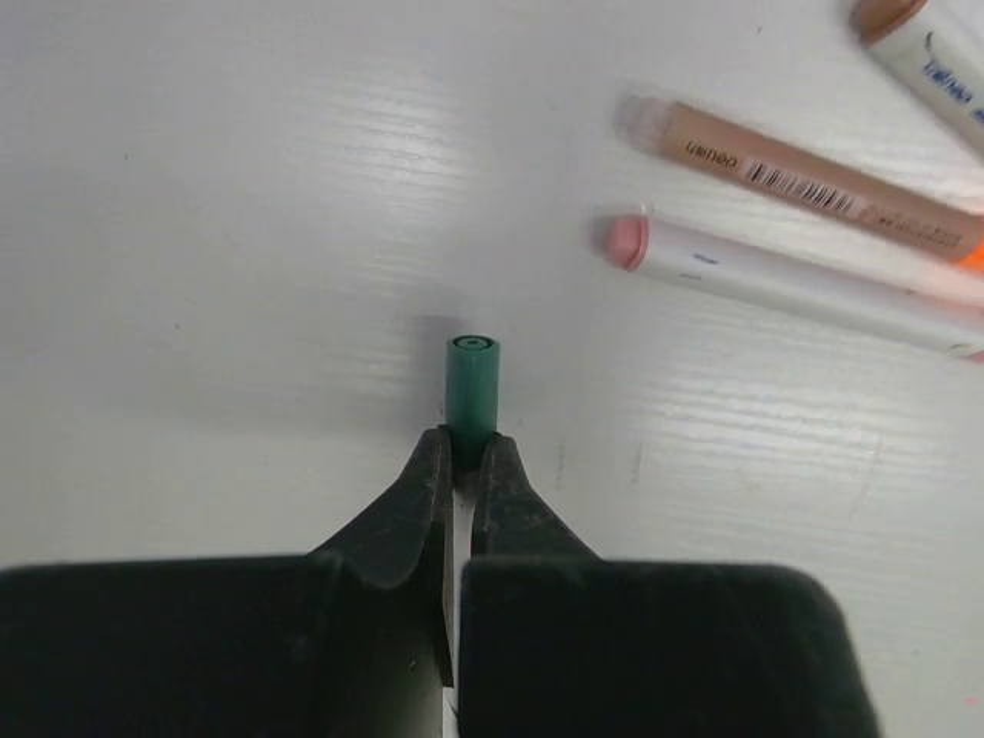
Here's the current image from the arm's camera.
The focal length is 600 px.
- Tell me how far into the scene the green cap sits, measured from the camera. I need it in inches. A rough figure will do.
- The scene depth at the green cap is 5 inches.
- teleop here, will the green cap fit between the pads at 1 inch open? (Y/N)
- Y
